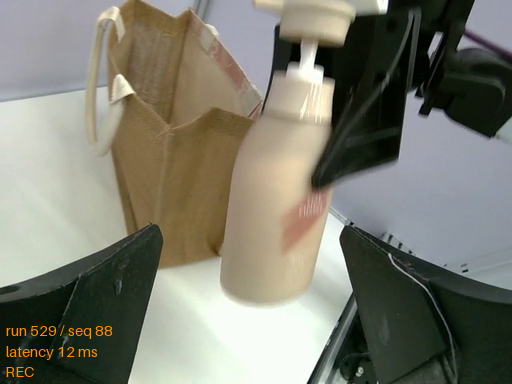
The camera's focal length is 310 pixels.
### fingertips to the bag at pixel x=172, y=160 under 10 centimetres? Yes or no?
no

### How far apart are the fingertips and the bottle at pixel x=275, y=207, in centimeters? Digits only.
4.8

